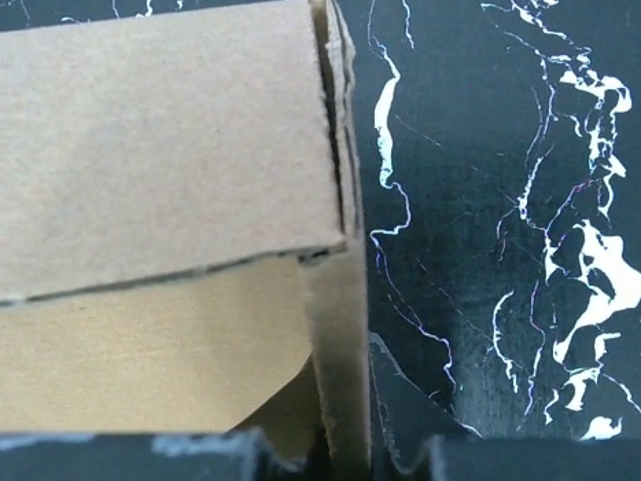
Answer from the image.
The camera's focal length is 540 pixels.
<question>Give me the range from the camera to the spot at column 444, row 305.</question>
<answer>214 millimetres</answer>
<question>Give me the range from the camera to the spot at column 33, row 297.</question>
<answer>71 millimetres</answer>
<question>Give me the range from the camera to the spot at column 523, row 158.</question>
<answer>222 millimetres</answer>
